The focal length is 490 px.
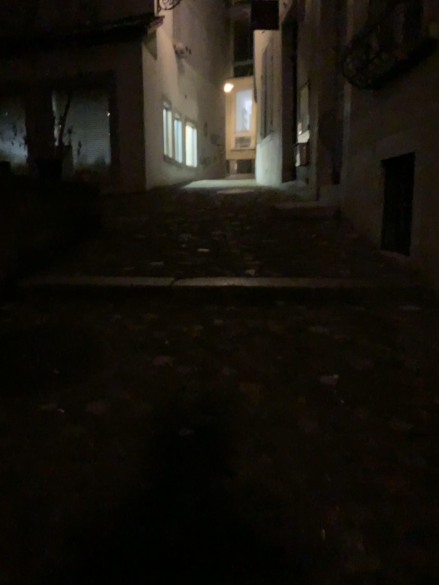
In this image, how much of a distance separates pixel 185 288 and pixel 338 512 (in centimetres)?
194

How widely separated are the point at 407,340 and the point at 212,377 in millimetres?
1084

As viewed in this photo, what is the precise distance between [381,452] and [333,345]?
0.82 m

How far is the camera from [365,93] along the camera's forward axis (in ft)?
14.5

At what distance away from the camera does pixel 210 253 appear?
13.2ft

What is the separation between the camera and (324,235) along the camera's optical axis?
4594mm

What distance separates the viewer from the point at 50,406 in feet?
6.81

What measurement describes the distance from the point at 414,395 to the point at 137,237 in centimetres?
301

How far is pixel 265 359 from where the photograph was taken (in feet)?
8.11

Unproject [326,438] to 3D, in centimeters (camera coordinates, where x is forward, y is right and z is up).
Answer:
(191, 42, -59)

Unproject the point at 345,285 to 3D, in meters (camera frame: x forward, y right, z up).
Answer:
(3.26, 0.84, 0.00)

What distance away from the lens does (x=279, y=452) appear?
6.06ft

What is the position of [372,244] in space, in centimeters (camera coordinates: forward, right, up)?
(428, 134, 36)

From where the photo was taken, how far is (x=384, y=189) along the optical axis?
414 centimetres

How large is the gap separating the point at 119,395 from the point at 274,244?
2.47 metres

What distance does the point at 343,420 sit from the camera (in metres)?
2.01

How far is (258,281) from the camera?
11.1ft
